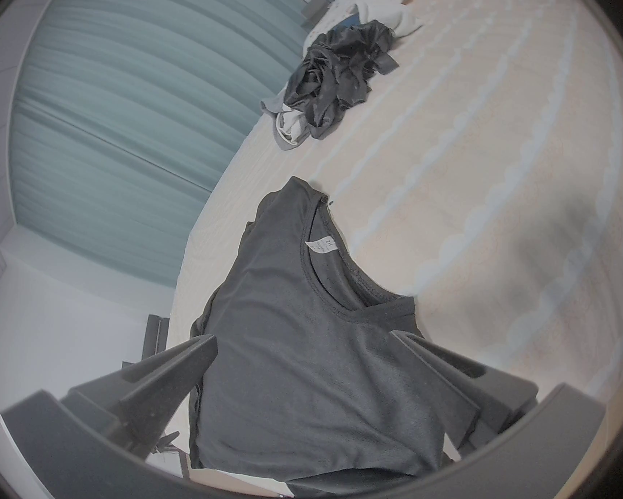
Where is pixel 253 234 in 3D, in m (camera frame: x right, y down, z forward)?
(-0.105, -0.026, 0.330)

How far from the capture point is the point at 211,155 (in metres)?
1.319

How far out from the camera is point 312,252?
0.229 metres

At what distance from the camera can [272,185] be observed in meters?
0.412

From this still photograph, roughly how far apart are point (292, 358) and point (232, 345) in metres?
0.163

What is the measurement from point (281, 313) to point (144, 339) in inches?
100.55

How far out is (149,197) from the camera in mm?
1338

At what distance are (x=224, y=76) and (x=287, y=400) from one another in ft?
5.527

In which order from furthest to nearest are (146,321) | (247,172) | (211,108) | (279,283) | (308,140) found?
(146,321) → (211,108) → (247,172) → (308,140) → (279,283)

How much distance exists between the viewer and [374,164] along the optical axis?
0.213m

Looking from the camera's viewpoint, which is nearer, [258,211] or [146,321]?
[258,211]

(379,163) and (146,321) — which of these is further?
(146,321)

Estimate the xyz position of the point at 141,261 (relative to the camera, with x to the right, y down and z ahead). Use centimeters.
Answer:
(-207.9, 16.2, 177.0)

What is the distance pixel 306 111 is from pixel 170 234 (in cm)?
204.1

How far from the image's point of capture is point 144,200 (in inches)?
52.48

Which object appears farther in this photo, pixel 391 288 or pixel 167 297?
pixel 167 297

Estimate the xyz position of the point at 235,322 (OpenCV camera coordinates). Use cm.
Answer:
(-13.7, 13.4, 31.3)

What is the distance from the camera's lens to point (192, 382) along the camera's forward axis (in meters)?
0.062

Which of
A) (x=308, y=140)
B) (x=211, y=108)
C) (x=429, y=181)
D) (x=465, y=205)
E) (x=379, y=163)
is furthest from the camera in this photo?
(x=211, y=108)

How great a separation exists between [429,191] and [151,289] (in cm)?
295.5

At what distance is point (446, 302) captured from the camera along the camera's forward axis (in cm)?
11.9

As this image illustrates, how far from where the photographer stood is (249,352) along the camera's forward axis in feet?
0.842

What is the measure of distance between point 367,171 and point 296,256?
143 millimetres
